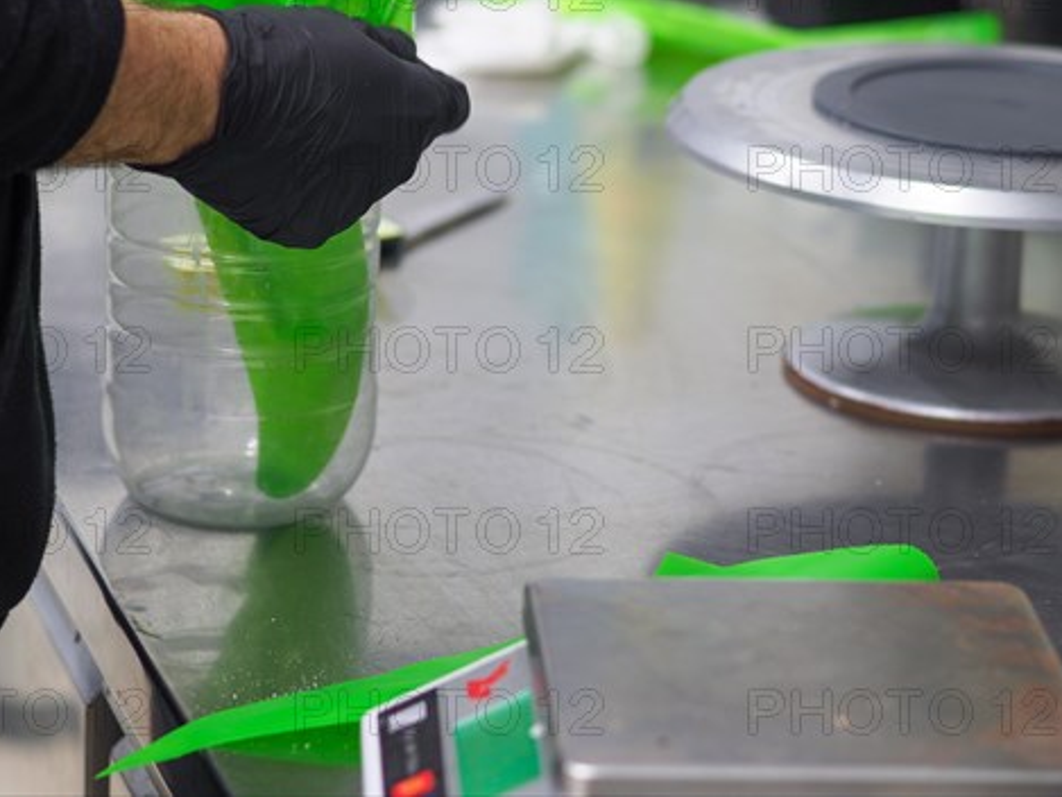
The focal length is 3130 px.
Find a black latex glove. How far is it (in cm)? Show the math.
Position in the image: (315, 123)
Edges: (189, 191), (422, 62)
Span in pixels = √((422 − 189)² + (191 − 62)²) = 266 px
True span ≈ 12.3 cm
Depth = focal length × true span ÷ span in pixels = 3130 × 12.3 ÷ 266 = 144.7 cm
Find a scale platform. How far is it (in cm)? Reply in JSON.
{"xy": [750, 696], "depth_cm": 122.1}
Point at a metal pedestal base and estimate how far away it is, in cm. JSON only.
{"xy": [977, 356], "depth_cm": 177.2}
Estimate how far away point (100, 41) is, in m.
1.335
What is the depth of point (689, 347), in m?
1.835
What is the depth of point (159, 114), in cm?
138.3
